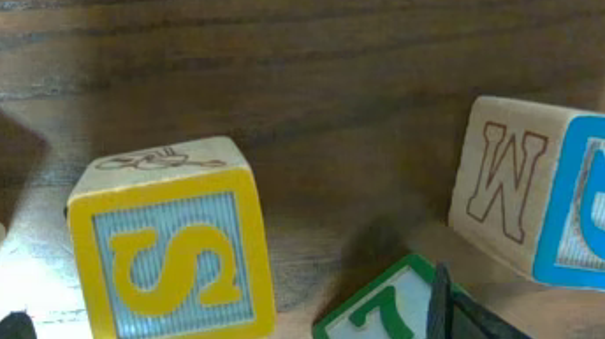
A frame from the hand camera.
- distance camera point x=92, y=14
Use m.
- 0.11 metres
- What depth does the camera see point x=27, y=86 at in m?
- 0.11 metres
- Is distance camera to point x=368, y=14 smaller than 0.07 metres? True or false?
- false
- How far does the camera sit from point x=218, y=134 in m?
- 0.12 metres
- Tell me the distance from the viewpoint to point x=539, y=41. Use m.
- 0.13 metres
- how far away is point x=539, y=41 from point x=368, y=14
Use m.
- 0.04 metres
- Point x=90, y=144 is less than 0.06 metres from camera, true? True or false?
- false
